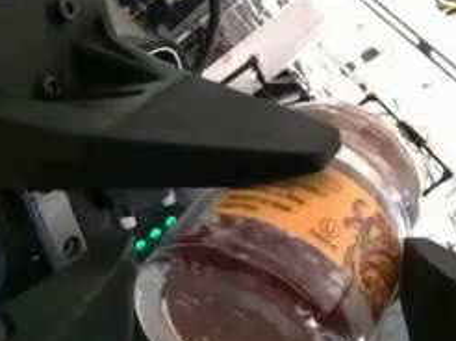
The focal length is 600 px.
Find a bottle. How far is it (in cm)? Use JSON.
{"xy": [267, 278], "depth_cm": 8.9}
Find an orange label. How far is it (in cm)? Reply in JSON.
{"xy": [321, 204], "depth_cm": 9.7}
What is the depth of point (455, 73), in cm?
402.6
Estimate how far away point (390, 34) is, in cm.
435.5
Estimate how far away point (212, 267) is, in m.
0.091
